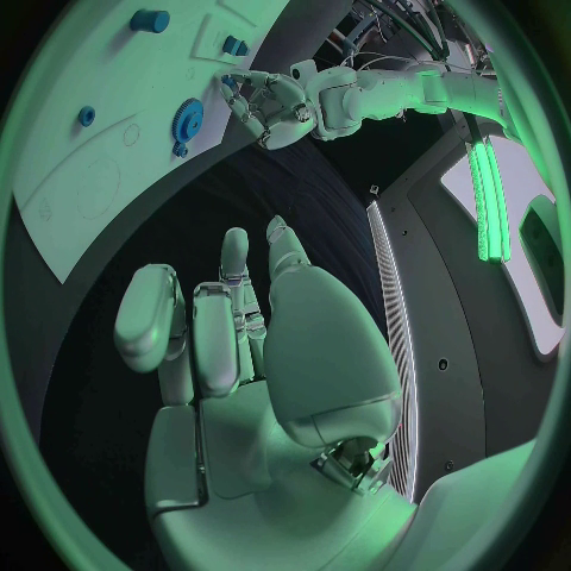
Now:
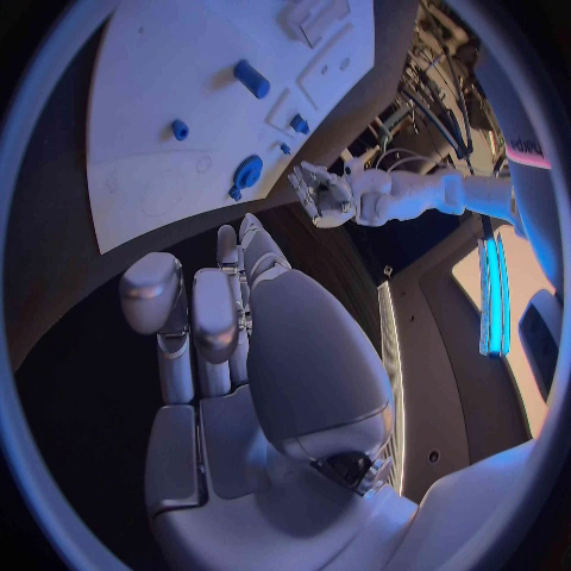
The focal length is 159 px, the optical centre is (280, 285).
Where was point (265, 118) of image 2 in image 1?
[190, 53]
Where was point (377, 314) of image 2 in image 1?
[370, 236]
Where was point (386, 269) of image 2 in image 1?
[372, 188]
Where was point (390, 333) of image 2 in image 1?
[385, 253]
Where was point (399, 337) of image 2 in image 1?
[394, 253]
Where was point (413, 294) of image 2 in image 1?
[403, 208]
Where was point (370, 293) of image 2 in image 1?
[359, 215]
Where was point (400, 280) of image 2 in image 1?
[388, 196]
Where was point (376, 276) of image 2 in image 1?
[363, 197]
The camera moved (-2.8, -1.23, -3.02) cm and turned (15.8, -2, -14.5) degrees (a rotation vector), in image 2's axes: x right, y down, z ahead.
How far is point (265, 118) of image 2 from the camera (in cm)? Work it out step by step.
Same point in image 1: (190, 53)
Lens distortion: too large to triangulate
Depth: about 18.2 cm
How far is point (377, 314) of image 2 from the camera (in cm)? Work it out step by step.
Same point in image 1: (370, 236)
Lens distortion: too large to triangulate
Depth: about 217.0 cm
